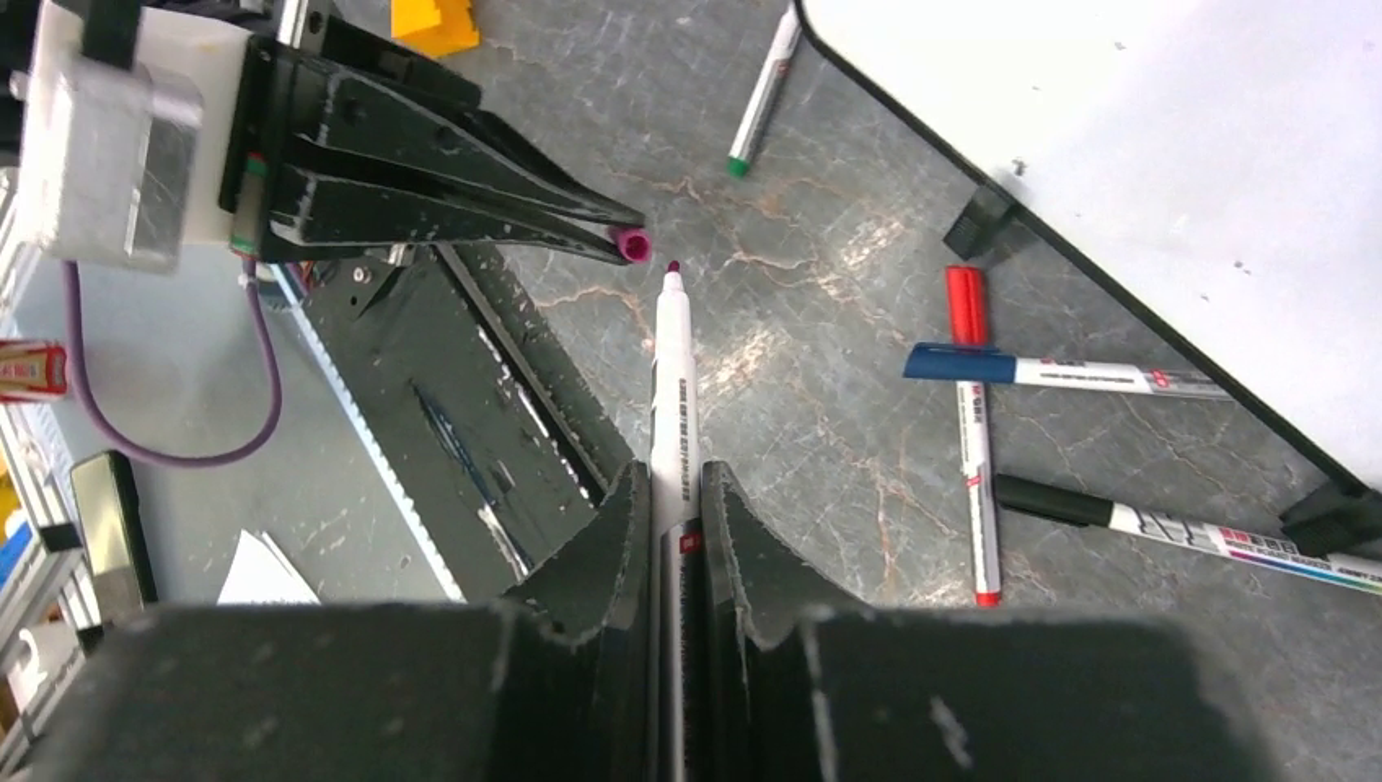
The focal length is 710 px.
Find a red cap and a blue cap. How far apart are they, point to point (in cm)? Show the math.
Red cap: pixel (962, 276), depth ≈ 28.1 cm
Blue cap: pixel (937, 362), depth ≈ 27.7 cm
Difference in the image plane ≈ 3.7 cm
Depth difference = 28.1 − 27.7 = 0.4 cm
Distance = √(difference in the image plane² + depth difference²) = √(3.7² + 0.4²) = 3.7 cm
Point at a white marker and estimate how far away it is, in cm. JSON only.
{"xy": [673, 463], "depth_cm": 13.4}
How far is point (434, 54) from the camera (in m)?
0.419
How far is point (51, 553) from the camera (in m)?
0.641
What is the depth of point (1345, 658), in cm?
23.9
